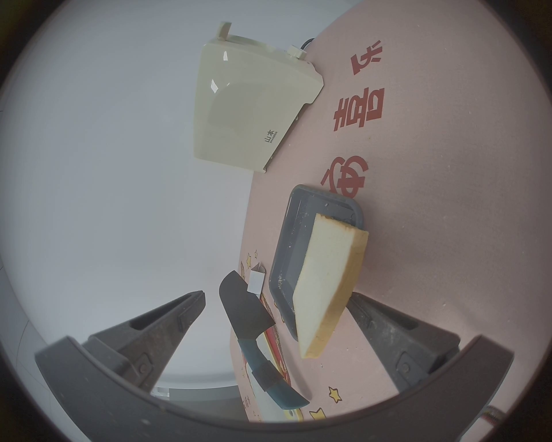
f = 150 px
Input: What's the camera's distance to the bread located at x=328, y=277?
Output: approximately 3.4 inches
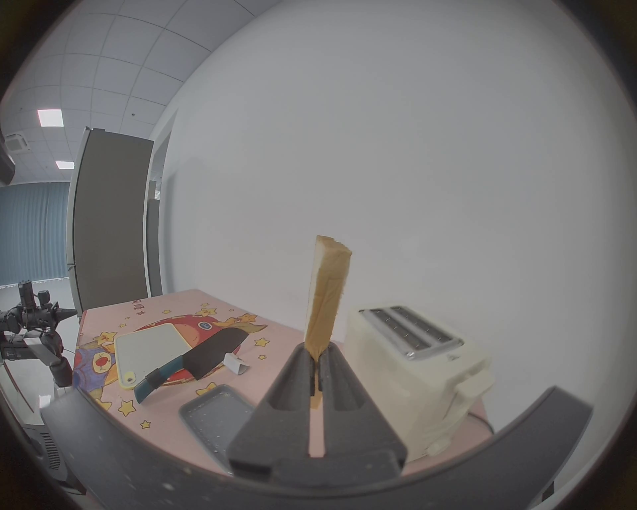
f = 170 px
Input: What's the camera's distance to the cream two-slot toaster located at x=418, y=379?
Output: approximately 4.8 inches
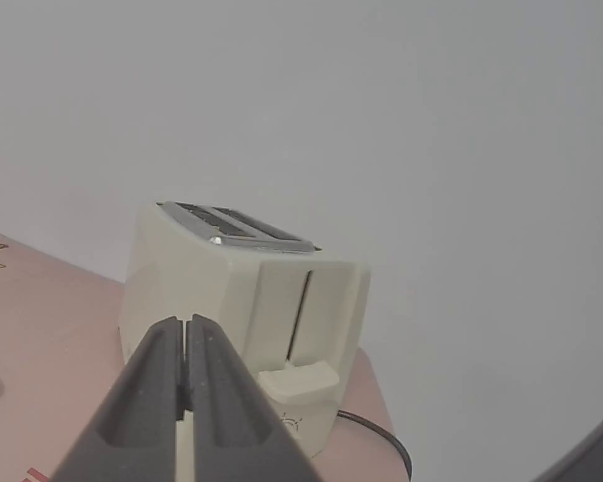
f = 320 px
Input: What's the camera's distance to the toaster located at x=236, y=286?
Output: approximately 6.5 inches
